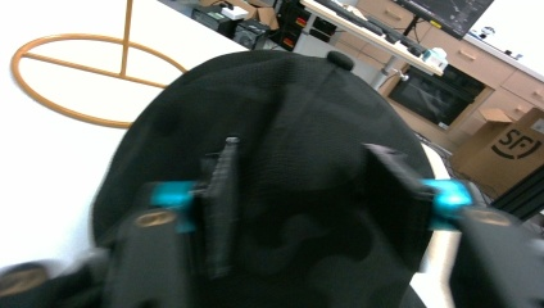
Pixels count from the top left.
The camera sees the spot at (460, 131) at a depth of 2.452 m.
Looking at the cardboard box at (507, 151) and the spot at (46, 235), what sits nearer the lens is the spot at (46, 235).
In camera coordinates, the spot at (24, 158) has a depth of 0.170 m.
The actual distance between the cardboard box at (507, 151) and the spot at (268, 232) is close to 2.569 m.
From where the picture was taken, the spot at (28, 58) is about 0.239 m away.
The depth at the spot at (470, 111) is 2.371 m.
When the spot at (268, 232) and the spot at (75, 260) are compared by camera distance, the farther is the spot at (75, 260).
